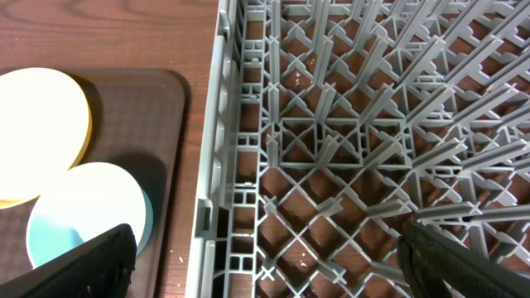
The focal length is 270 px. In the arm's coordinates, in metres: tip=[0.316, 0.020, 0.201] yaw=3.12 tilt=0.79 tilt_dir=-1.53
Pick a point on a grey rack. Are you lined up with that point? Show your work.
Grey rack: at (365, 140)
Spot straight below the gripper: (275, 247)
Gap right in the picture ~ 0.105 m
Gap up in the picture ~ 0.116 m
Picture right, in the arm's axes = (cos(yaw), sin(yaw)) = (cos(3.12), sin(3.12)) = (-1.000, 0.022)
Picture up, in the arm's axes = (-sin(yaw), cos(yaw)) = (-0.022, -1.000)
Move = gap right * picture right + gap up * picture up = 0.105 * (-1.000, 0.022) + 0.116 * (-0.022, -1.000) = (-0.108, -0.114) m
Goal = tip + move = (0.316, 0.020) + (-0.108, -0.114) = (0.208, -0.094) m
Length of the move = sqrt((-0.108)**2 + (-0.114)**2) = 0.157 m
Lined up (within 0.02 m)? 0.157 >= 0.02, so no
